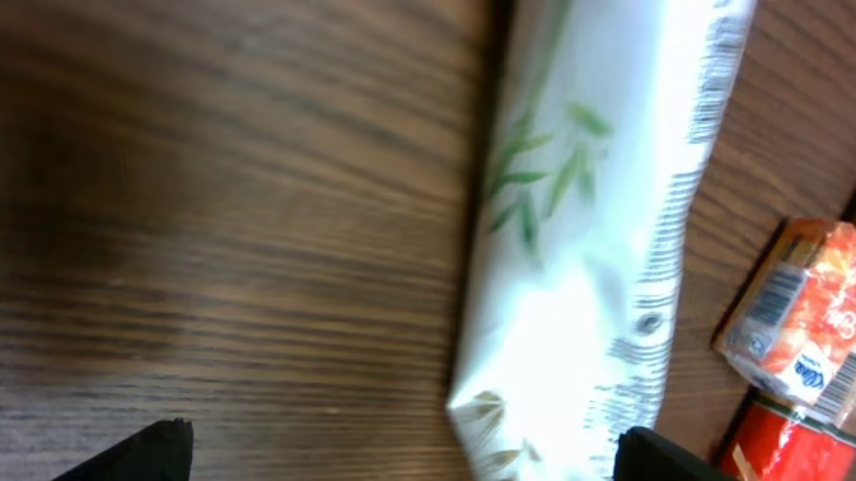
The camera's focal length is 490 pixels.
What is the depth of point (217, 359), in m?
0.12
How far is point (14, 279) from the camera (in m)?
0.09
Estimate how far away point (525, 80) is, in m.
0.12
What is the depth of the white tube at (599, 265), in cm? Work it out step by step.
Physical size ≈ 5.5 cm
Edges: (474, 241), (680, 281)
Size in pixels = √((680 - 474)² + (281 - 241)²) = 210 px
Depth = focal length · physical size / size in pixels = 490 · 5.5 / 210 = 12.8 cm
